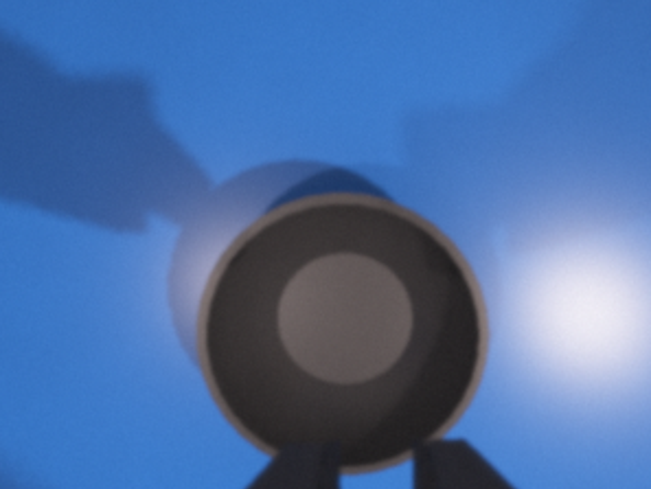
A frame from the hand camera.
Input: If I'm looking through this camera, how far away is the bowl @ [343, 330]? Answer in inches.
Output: approximately 9.1 in
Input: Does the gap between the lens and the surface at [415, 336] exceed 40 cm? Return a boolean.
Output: false
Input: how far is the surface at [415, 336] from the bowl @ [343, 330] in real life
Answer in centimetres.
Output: approximately 2.5 cm
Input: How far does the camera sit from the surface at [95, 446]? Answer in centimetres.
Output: approximately 24.5 cm
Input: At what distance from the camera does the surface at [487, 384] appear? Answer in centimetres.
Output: approximately 23.6 cm
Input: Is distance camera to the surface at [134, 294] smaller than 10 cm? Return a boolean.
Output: false
